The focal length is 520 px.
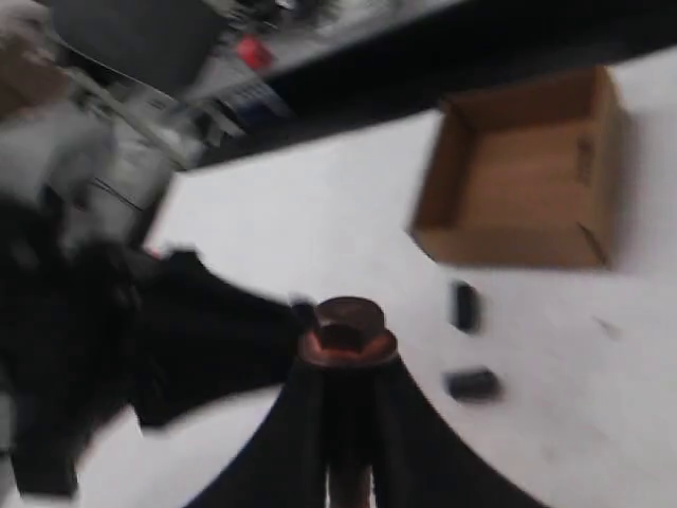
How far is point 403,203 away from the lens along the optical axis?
385 mm

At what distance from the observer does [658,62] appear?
0.346 metres

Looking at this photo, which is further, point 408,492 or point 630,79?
point 630,79

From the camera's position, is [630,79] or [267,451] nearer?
[267,451]

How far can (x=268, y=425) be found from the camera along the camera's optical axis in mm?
85

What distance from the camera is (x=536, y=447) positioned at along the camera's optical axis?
286 mm

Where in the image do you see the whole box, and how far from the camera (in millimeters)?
(518, 180), 358 millimeters

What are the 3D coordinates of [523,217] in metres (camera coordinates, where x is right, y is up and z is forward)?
(0.119, 0.009, 0.343)

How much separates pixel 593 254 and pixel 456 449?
0.261 m

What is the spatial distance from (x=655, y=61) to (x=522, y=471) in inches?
10.82

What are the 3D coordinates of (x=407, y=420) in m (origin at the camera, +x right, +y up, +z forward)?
(0.011, -0.031, 0.085)

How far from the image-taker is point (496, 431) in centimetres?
29.7

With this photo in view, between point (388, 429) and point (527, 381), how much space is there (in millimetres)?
246

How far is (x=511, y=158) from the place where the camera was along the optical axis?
36.9 centimetres

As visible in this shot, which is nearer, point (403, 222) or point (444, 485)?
point (444, 485)

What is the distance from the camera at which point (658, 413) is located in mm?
270

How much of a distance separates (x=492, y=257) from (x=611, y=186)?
0.086 metres

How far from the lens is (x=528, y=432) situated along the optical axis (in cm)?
29.1
